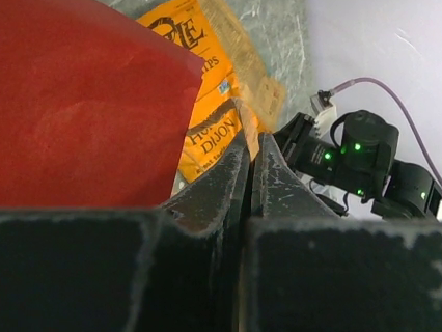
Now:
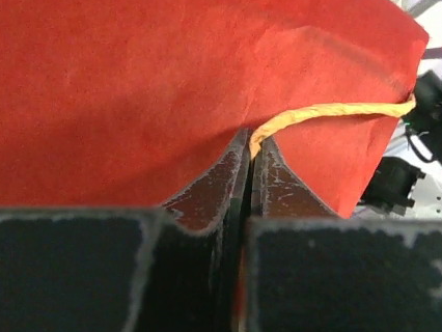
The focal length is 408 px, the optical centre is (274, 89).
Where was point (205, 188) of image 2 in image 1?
on the gripper
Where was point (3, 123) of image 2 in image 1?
out of view
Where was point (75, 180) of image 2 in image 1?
out of view
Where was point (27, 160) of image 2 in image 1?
out of view
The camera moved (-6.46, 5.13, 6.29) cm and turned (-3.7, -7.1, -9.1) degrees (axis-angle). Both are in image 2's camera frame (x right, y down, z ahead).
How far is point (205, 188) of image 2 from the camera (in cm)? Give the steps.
Same point in image 1: it moves with the camera, so can't triangulate
Depth by eye ≈ 10.0 cm
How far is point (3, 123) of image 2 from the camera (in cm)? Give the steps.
Same point in image 1: out of view, so can't triangulate
Depth by eye ≈ 17.6 cm
